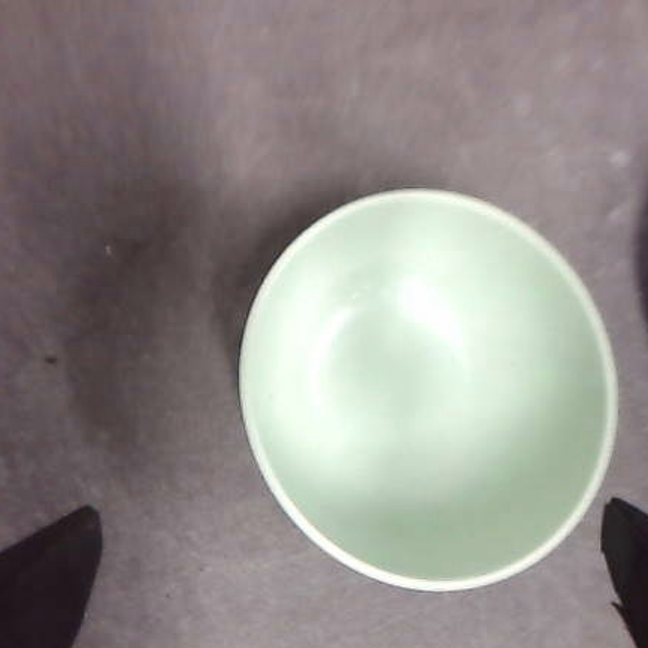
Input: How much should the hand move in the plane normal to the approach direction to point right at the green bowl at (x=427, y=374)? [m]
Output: Move the gripper 0.030 m right and 0.036 m down.
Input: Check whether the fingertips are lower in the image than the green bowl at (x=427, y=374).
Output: Yes.
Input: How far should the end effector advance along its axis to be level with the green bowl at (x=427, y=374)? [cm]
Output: 16.4 cm in the pointing direction.
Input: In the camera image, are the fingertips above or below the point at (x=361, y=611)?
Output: In the camera image, the fingertips are above the point at (x=361, y=611).
